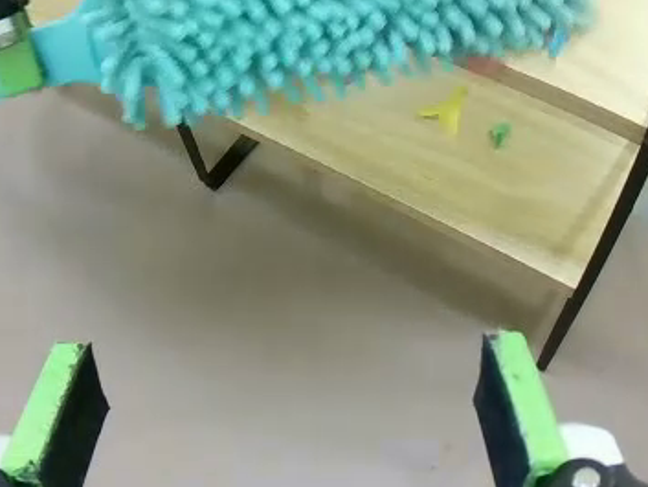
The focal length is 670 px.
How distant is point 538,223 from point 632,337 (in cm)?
20.3

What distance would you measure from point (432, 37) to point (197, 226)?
0.44 metres

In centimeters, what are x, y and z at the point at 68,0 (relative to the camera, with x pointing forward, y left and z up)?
(68.5, 29.1, 27.7)

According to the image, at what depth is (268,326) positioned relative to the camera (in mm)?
645

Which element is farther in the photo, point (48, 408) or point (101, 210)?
point (101, 210)

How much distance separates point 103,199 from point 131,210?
0.136ft

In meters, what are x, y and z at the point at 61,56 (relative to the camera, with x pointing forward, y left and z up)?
(0.296, 0.127, 0.090)

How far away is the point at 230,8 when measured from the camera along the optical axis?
291 mm

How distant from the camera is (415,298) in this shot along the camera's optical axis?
64.5 centimetres

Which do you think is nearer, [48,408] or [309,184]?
[48,408]

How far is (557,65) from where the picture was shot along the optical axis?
0.34 meters

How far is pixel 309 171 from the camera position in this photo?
733 mm

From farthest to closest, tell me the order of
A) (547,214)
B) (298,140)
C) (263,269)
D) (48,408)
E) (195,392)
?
(263,269) > (195,392) > (298,140) > (547,214) > (48,408)

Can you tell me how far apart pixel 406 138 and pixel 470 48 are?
21.5 cm

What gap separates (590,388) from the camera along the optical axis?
578 mm

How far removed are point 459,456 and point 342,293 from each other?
197 millimetres

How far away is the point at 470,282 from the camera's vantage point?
0.65 metres

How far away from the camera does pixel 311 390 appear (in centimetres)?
60.9

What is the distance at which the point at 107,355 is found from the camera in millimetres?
643

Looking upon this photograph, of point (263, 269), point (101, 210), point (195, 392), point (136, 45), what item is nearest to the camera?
point (136, 45)

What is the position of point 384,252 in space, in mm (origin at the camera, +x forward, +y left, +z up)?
(674, -62, -10)

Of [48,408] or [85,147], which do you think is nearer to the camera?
[48,408]

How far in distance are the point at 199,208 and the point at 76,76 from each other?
42.0cm
